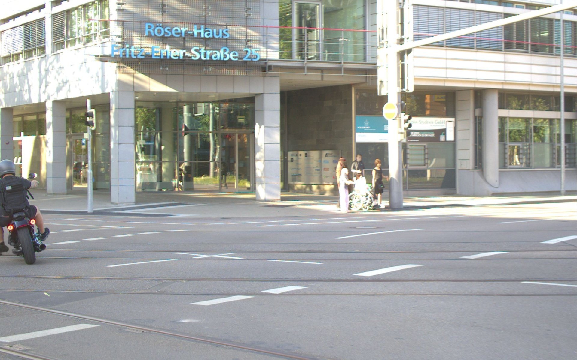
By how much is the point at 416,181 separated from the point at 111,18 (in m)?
14.1

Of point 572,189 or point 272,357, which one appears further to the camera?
point 572,189

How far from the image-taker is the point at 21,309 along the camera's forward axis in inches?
399

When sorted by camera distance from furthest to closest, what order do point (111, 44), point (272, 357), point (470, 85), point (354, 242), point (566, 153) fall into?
point (566, 153) → point (470, 85) → point (111, 44) → point (354, 242) → point (272, 357)

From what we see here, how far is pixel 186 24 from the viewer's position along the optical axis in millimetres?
36052

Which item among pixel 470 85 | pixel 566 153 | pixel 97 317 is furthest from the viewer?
pixel 566 153

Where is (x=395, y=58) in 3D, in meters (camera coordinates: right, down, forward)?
(3.86, -4.14, 36.39)

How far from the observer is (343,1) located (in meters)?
40.5

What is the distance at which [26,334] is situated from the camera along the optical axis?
8.62m

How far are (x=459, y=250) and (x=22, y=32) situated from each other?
31876mm

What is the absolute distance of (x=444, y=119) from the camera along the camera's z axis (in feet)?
136

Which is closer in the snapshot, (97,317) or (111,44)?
(97,317)

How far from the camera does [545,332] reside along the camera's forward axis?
8625mm

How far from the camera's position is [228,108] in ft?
138

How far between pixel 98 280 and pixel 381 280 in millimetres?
3455

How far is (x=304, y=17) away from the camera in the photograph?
37.8 m

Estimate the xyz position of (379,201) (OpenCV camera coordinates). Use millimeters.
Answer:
(3034, 814, 33776)

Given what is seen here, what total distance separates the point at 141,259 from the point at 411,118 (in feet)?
69.3

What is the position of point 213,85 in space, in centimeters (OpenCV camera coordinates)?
(-258, -317, 3633)

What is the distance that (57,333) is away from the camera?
8.73 m

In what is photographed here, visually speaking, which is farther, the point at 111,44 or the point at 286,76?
the point at 286,76

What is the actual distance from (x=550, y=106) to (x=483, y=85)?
528 centimetres

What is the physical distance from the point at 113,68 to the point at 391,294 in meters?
26.8
